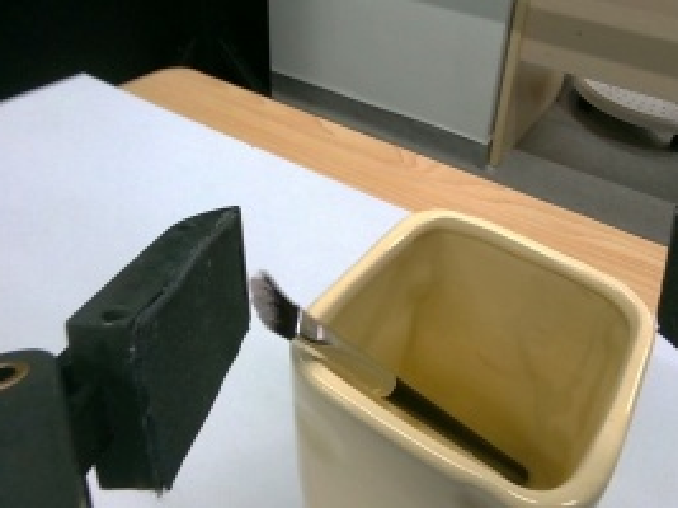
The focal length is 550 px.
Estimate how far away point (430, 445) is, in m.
0.117
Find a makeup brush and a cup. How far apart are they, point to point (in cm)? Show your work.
Makeup brush: pixel (283, 316), depth ≈ 10.9 cm
Cup: pixel (514, 334), depth ≈ 19.5 cm
Offset in the image plane ≈ 6.7 cm
Depth offset = 19.5 - 10.9 = 8.6 cm
Total distance = √(offset in the image plane² + depth offset²) = √(6.7² + 8.6²) = 10.9 cm
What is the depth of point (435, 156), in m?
1.578
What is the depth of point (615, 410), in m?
0.127
